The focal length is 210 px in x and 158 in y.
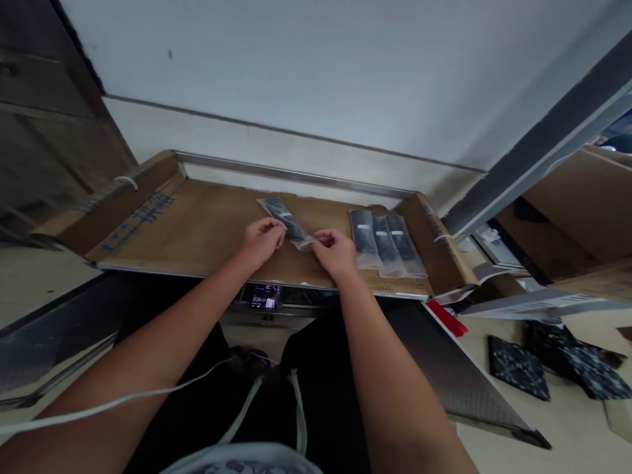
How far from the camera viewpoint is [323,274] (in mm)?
395

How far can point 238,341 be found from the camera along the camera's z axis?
0.814 m

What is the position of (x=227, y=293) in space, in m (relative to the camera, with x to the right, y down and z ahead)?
(-0.130, 0.110, 0.304)

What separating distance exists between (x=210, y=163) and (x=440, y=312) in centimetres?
100.4

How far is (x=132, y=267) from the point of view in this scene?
337 millimetres

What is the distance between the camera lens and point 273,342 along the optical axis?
848mm

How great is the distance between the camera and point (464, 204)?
44.3cm

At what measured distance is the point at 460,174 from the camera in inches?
20.30

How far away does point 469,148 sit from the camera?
1.494 ft

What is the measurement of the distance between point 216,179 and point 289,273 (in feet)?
1.275

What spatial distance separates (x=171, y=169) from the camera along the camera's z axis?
1.476 ft

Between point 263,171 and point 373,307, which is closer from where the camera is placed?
point 373,307

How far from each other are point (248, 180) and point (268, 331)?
0.755 metres

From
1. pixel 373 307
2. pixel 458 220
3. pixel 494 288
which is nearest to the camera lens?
pixel 373 307

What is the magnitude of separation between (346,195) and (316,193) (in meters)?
0.089

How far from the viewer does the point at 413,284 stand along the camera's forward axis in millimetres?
420

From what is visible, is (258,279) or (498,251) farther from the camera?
(498,251)

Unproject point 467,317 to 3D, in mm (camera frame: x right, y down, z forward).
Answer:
(895, 632, 1259)

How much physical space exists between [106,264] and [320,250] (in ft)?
1.165

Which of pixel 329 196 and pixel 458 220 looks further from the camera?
pixel 329 196

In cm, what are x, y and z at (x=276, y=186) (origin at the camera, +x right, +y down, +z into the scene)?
(-10.8, -18.2, 56.0)

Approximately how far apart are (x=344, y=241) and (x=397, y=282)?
16.1 cm

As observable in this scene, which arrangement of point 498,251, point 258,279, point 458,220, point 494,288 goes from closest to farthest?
point 258,279, point 458,220, point 498,251, point 494,288
